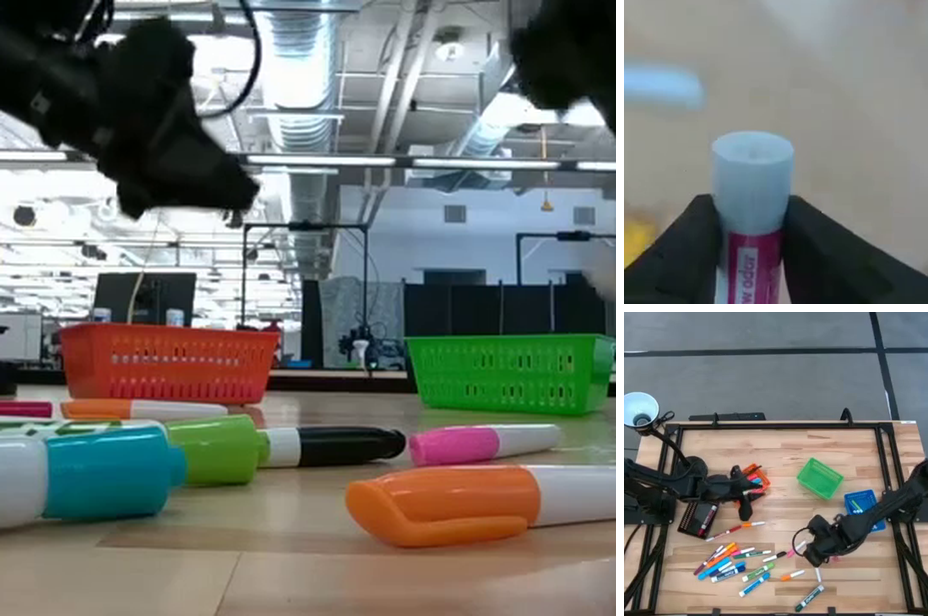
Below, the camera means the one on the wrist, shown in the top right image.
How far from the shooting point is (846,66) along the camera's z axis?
0.172 metres

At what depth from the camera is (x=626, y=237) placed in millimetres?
170

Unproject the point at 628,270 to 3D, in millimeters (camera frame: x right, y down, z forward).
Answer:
(-23, 19, 65)

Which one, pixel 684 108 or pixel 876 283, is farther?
pixel 684 108

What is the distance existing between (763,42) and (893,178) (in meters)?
0.075

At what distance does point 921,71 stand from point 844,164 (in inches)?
1.82

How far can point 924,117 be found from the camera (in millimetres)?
176

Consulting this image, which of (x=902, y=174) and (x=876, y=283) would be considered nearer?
(x=876, y=283)

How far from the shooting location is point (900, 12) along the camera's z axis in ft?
0.561

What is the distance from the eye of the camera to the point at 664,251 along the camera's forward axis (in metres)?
0.072

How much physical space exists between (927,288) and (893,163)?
0.378 ft

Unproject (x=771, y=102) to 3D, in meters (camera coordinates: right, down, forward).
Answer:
(-0.002, -0.020, 0.171)

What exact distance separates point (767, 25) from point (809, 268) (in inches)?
4.42

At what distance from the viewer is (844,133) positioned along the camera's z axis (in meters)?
0.175

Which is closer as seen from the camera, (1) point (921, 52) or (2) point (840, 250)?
(2) point (840, 250)

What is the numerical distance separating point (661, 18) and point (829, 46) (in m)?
0.069

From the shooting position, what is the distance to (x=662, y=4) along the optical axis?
165 millimetres

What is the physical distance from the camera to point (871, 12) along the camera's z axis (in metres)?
0.170

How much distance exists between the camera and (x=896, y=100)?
6.86 inches

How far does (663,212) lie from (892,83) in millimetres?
106

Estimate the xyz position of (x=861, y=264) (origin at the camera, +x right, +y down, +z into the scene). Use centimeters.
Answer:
(1.3, 1.8, 7.2)
